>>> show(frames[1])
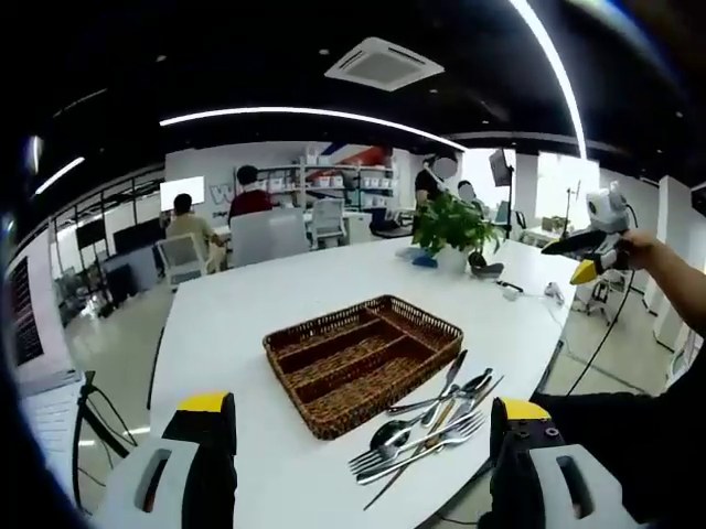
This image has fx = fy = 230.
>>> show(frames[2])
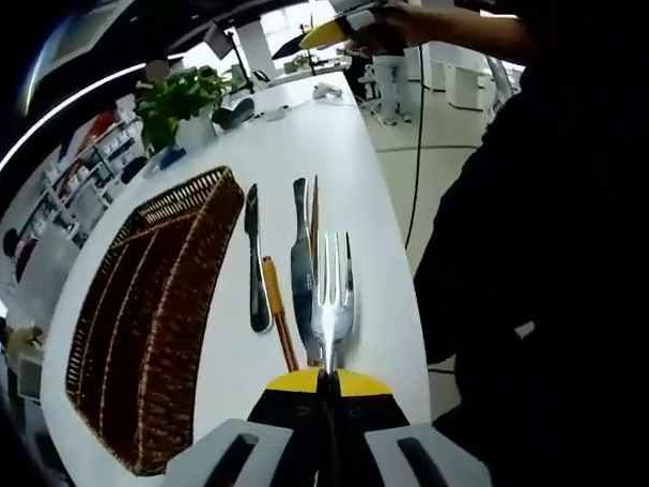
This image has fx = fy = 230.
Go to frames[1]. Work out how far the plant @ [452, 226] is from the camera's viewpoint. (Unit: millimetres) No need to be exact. Around 801 millimetres
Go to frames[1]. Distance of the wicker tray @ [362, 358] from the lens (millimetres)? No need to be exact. Around 397 millimetres
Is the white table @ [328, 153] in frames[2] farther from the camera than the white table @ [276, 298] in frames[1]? No
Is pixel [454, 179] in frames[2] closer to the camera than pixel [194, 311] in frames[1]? No
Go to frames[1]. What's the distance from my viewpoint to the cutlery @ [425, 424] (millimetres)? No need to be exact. Around 304 millimetres
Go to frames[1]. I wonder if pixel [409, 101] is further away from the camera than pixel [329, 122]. No
